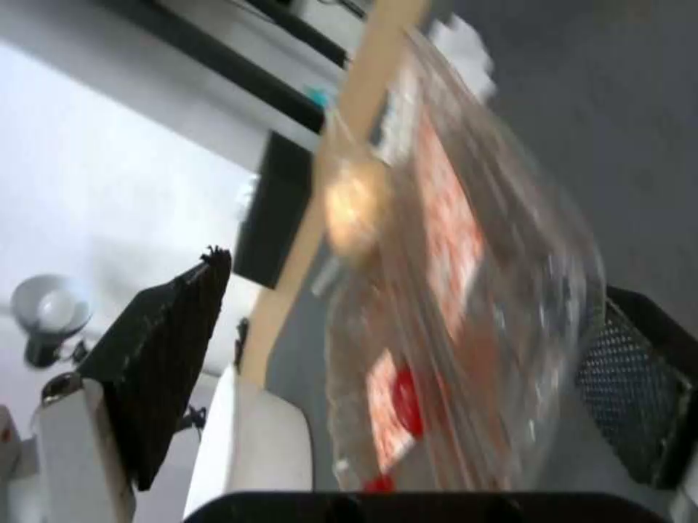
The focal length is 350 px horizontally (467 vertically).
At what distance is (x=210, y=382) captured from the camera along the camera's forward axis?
40.43 inches

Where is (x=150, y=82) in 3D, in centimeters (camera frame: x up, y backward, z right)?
(27.4, -72.0, -40.7)

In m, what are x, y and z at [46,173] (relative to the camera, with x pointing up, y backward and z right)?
(0.134, -0.716, -0.618)

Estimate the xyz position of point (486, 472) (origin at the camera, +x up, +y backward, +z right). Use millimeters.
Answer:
(-82, -181, 70)

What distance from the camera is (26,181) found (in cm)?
72.1

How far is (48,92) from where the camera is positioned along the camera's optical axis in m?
0.64

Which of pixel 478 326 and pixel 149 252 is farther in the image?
pixel 149 252

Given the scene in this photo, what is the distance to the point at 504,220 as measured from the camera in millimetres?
217

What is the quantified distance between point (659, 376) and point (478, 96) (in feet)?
0.85

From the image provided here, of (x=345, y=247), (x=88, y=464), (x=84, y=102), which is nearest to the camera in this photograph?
(x=88, y=464)

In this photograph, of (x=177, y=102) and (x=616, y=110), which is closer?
(x=616, y=110)

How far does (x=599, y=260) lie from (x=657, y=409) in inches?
4.59

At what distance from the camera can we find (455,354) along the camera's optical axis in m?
0.22

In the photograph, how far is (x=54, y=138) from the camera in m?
0.68

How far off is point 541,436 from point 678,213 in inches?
3.64

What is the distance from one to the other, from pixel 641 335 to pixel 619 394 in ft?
0.04

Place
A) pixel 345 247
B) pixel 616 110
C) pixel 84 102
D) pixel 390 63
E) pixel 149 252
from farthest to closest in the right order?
pixel 149 252 > pixel 84 102 > pixel 390 63 > pixel 345 247 > pixel 616 110

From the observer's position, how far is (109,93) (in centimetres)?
65.2

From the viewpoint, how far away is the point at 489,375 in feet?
0.63

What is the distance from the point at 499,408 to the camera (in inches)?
7.22

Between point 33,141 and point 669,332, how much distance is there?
3.051 feet

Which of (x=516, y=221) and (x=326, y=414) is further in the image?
(x=326, y=414)

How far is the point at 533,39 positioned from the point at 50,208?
92.5 centimetres
